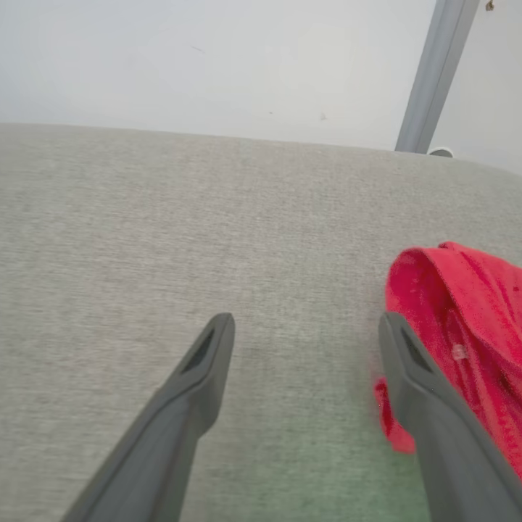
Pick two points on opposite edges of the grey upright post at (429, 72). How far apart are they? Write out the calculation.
Physical size ≈ 4.8 cm
Edge pixels: (417, 68), (452, 80)
Apparent size = √((452 − 417)² + (80 − 68)²) = 37 px
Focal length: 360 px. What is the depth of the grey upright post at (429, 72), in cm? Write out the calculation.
Depth = focal length × physical size / apparent size = 360 × 4.8 / 37 = 46.7 cm
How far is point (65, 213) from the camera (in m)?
0.206
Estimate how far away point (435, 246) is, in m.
0.222
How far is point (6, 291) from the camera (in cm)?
16.5
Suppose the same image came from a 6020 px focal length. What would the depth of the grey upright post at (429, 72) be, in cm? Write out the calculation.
Depth = focal length × physical size / apparent size = 6020 × 4.8 / 37 = 781.0 cm
